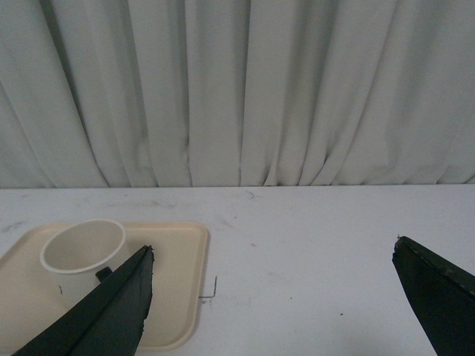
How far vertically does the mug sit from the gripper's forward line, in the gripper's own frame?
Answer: Offset is 0.218 meters down.
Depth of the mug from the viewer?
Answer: It's about 0.407 meters away.
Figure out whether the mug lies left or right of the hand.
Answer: Going by the photo, left.
